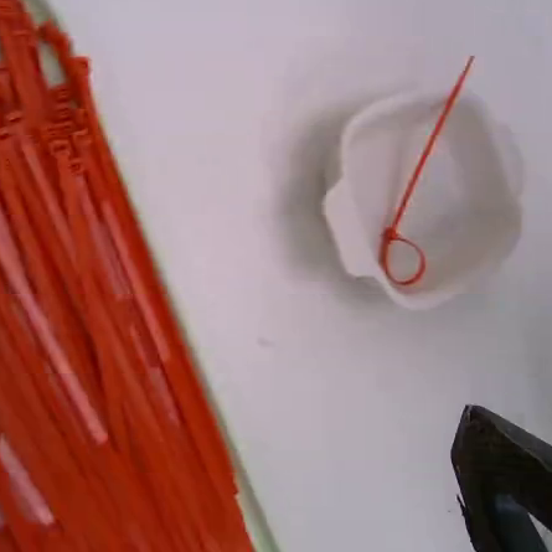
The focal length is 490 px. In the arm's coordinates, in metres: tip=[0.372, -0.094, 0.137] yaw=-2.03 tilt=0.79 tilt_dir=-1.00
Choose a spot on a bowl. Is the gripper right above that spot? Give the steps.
Bowl: at (486, 223)
Spot straight below the gripper: (68, 390)
Gap right in the image ≈ 0.339 m
Gap up in the image ≈ 0.125 m
Image right, in the arm's axes = (cos(yaw), sin(yaw)) = (cos(-2.03), sin(-2.03)) = (-0.443, -0.896)
Image up, in the arm's axes = (-sin(yaw), cos(yaw)) = (0.896, -0.443)
Move = gap right * image right + gap up * image up = 0.339 * (-0.443, -0.896) + 0.125 * (0.896, -0.443) = (-0.038, -0.359) m
Goal = tip + move = (0.372, -0.094) + (-0.038, -0.359) = (0.334, -0.453) m
Length of the move = sqrt((-0.038)^2 + (-0.359)^2) = 0.361 m
Lined up (within 0.02 m)? 0.361 >= 0.02, so no
